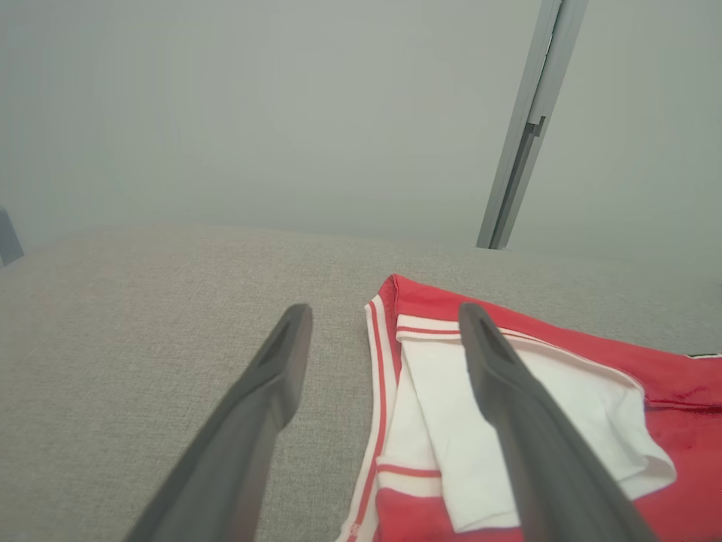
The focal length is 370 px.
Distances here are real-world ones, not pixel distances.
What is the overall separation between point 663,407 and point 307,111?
0.614 m

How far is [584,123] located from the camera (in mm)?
635

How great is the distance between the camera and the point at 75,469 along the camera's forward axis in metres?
0.177

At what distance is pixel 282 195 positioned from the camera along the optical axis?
697mm

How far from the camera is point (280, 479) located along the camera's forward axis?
177 mm

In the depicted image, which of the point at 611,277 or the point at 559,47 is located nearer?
the point at 611,277

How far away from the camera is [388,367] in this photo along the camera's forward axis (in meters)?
0.235

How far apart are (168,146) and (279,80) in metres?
0.222

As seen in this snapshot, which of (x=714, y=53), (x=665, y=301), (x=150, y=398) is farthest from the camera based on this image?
(x=714, y=53)

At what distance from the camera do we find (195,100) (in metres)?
0.620

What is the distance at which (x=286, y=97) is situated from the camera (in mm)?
619

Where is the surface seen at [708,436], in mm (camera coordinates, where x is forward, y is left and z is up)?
(196, -212, -102)

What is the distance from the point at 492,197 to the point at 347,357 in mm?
562

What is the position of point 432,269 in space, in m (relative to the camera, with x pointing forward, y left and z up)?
(0.376, -0.076, 0.001)

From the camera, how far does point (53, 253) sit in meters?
0.360

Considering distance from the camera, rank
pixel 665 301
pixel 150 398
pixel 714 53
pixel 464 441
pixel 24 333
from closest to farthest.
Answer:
pixel 464 441, pixel 150 398, pixel 24 333, pixel 665 301, pixel 714 53

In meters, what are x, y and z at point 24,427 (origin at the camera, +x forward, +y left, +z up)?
(0.195, 0.176, -0.082)

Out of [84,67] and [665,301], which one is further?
[84,67]

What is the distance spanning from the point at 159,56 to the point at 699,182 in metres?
1.002

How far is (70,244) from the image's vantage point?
37.9cm

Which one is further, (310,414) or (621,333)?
(621,333)

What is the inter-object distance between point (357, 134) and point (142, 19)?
352mm

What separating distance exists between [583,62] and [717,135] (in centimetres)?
31.9
